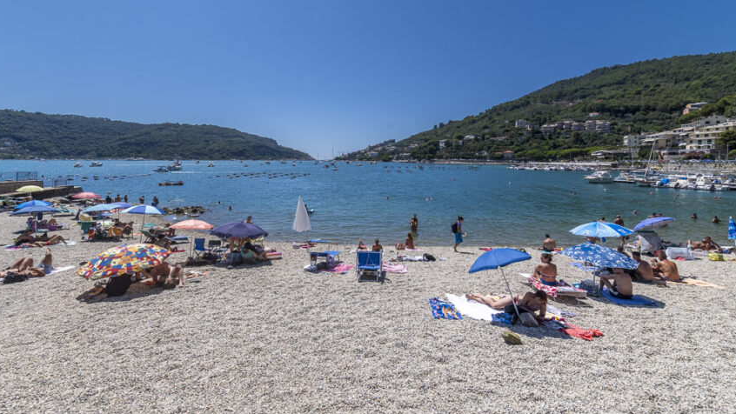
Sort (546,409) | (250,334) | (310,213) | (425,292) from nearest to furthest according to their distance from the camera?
1. (546,409)
2. (250,334)
3. (425,292)
4. (310,213)

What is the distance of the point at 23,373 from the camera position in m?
4.75

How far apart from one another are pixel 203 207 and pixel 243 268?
23.7 meters

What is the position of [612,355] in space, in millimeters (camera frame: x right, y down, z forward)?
(3810, 2335, 5754)

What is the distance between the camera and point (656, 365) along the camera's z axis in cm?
543

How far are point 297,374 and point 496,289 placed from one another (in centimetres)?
594

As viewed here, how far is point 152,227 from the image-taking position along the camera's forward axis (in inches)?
663

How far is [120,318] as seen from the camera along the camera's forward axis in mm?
6771

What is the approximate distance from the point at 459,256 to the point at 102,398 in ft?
37.9

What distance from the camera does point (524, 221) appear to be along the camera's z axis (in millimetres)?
25431

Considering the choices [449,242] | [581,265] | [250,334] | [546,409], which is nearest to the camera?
[546,409]

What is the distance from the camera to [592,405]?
173 inches

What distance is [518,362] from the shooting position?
5450mm

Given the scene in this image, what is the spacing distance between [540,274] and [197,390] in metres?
7.96

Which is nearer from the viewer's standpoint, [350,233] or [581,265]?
[581,265]

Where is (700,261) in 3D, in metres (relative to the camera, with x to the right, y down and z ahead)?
(11.49, 1.90, 12.88)

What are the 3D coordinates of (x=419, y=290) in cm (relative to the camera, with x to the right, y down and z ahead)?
(126, 207, 889)

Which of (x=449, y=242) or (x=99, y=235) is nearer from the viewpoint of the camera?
(x=99, y=235)

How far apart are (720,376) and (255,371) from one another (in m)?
6.50

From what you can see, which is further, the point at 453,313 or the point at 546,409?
the point at 453,313

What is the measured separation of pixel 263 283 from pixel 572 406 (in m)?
7.21

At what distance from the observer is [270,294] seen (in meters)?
8.38

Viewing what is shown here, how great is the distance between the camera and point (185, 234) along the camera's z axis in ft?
61.4
